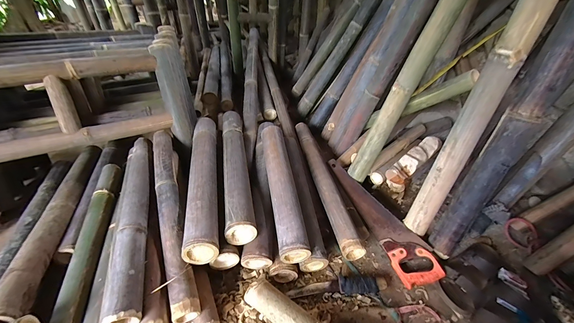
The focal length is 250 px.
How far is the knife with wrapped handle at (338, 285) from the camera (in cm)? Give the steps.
Endpoints: (287, 291), (387, 286)
Physical size ≈ 27.3 cm
Size in pixels = √((387 - 287)² + (291 - 286)²) = 100 px
Depth = focal length · physical size / size in pixels = 250 · 27.3 / 100 = 68.2 cm
